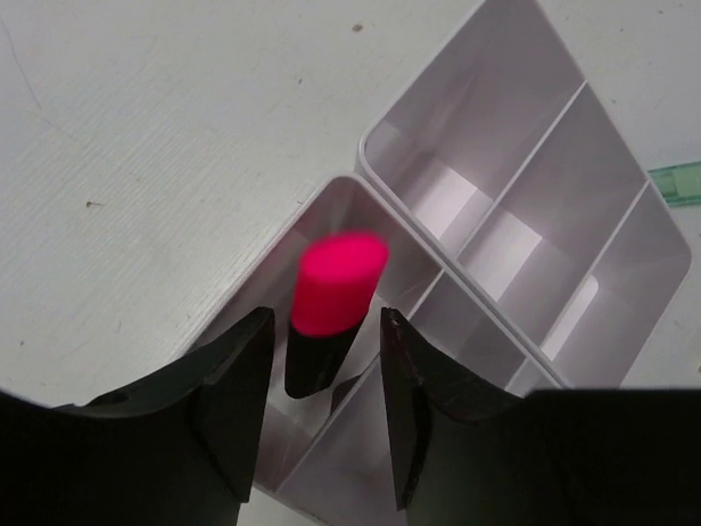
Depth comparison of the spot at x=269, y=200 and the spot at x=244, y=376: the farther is the spot at x=269, y=200.
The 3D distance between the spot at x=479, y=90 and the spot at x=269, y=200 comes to 13.5 cm.
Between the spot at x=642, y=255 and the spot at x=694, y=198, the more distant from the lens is the spot at x=694, y=198.
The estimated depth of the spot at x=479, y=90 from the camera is 21.4 cm.
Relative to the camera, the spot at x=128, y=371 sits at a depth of 25.1 cm.
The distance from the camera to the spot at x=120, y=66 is 28.6 cm.
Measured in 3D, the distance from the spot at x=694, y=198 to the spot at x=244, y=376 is 31.4 cm.
